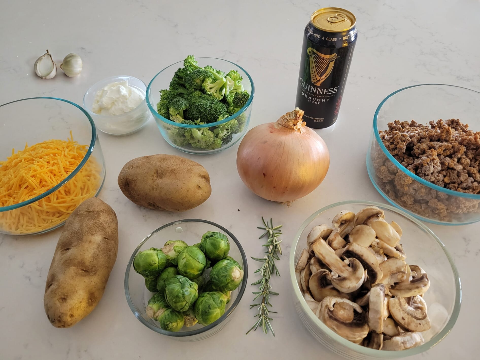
Question: Am I right that the rosemary sprig is wider than 50 millimetres?
Answer: no

Question: If you measured from the camera, would the glass bowl of brussels sprouts near (186,279) or the clear glass bowl near (190,238) be closer? Answer in a sentence.
Answer: The glass bowl of brussels sprouts is closest.

Question: Work out how long the guinness beer can is. Tell me briefly.
Answer: 135 millimetres.

Question: Check whether the width of the guinness beer can is under 25 millimetres.
Answer: no

Question: Is the breadth of the russet potato near (81,263) smaller than 110 millimetres?
Answer: yes

